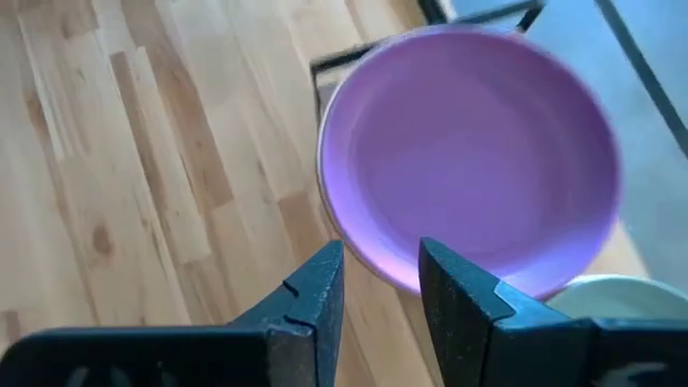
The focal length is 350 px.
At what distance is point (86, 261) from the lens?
0.39 metres

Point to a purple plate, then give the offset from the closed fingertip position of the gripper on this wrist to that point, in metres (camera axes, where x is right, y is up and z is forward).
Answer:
(468,161), offset (0.073, 0.042, 0.139)

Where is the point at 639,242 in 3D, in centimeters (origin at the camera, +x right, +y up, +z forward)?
(110.6, -18.4, 132.5)

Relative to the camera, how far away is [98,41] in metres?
0.43

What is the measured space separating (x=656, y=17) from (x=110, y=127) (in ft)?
6.96

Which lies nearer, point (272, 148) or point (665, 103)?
point (272, 148)

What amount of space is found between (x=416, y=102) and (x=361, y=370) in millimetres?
298

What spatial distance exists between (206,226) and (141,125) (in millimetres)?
150

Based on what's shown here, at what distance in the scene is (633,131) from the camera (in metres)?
1.42

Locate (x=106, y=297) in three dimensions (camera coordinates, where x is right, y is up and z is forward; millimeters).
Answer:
(-268, -113, 380)

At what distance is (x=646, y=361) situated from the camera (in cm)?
3.5

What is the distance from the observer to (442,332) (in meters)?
0.08

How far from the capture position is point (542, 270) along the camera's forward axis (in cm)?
21.9

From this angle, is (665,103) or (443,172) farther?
(665,103)

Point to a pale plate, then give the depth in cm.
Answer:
(613, 296), 24.9 cm

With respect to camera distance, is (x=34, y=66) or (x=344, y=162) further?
(x=34, y=66)

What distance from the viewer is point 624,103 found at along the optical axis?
4.726 feet

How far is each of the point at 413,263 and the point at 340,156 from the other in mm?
86

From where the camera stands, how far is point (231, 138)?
0.43 meters
